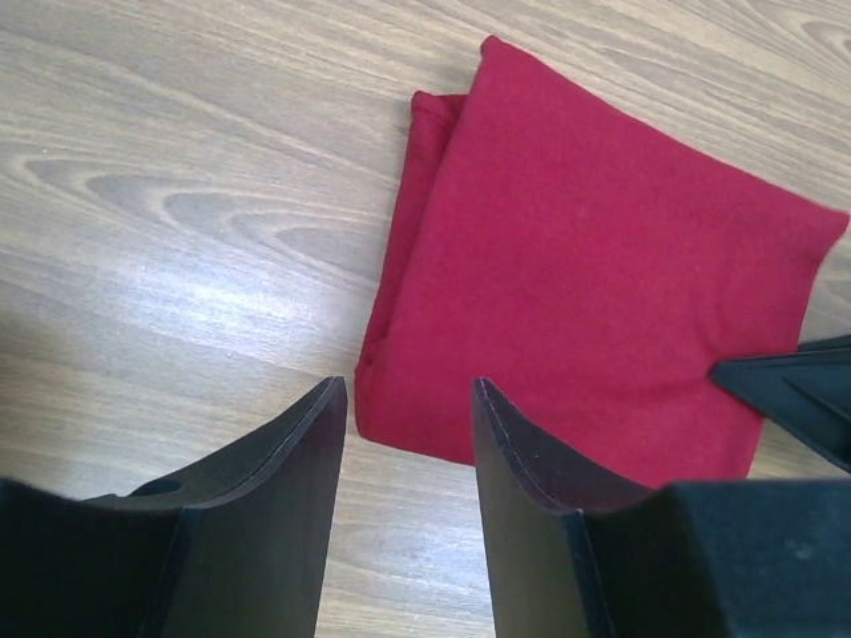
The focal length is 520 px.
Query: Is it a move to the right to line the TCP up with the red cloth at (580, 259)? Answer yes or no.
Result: yes
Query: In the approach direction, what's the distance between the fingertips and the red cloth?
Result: Close to 5.1 inches.
